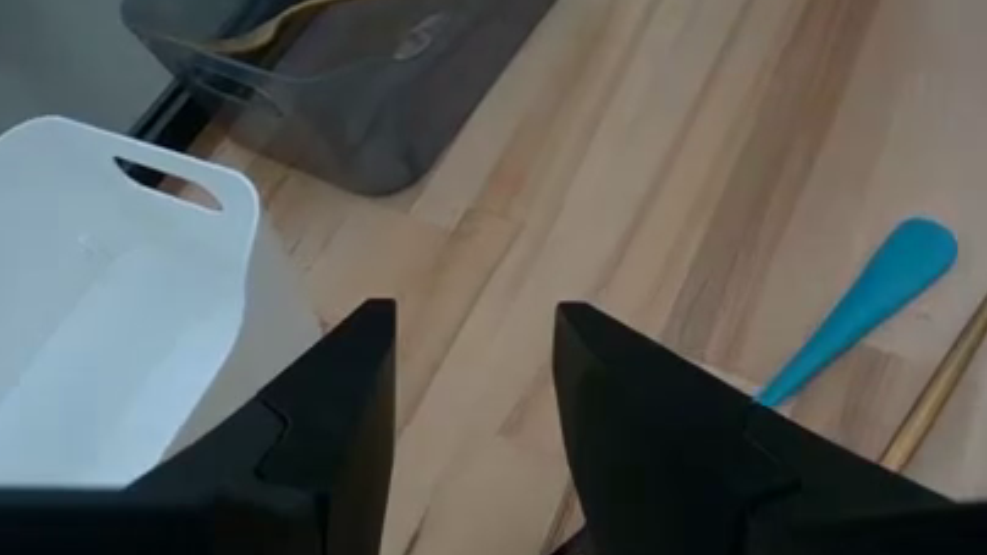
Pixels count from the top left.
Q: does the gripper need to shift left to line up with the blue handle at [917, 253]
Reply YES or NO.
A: NO
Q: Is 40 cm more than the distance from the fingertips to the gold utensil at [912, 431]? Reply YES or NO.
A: YES
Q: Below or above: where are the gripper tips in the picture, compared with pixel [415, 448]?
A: above
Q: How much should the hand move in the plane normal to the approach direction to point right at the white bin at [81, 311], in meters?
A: left: 0.158 m, then down: 0.106 m
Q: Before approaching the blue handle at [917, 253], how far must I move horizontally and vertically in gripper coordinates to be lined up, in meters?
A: right: 0.158 m, then down: 0.049 m
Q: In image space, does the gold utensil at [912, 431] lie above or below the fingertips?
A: below
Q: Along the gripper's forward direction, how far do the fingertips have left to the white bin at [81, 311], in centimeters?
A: 21.4 cm
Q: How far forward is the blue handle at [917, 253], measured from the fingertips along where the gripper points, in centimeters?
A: 14.7 cm
